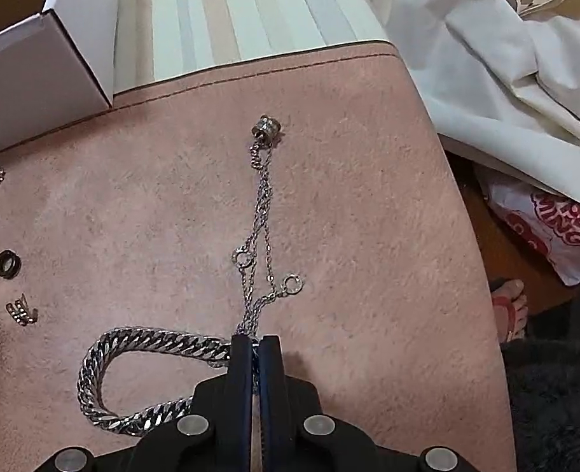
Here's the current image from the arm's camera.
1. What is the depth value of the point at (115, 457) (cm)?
approximately 6.8 cm
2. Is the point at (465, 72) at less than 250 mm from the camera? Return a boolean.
false
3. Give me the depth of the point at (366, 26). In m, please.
approximately 0.200 m
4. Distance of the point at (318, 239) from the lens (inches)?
approximately 6.1 in
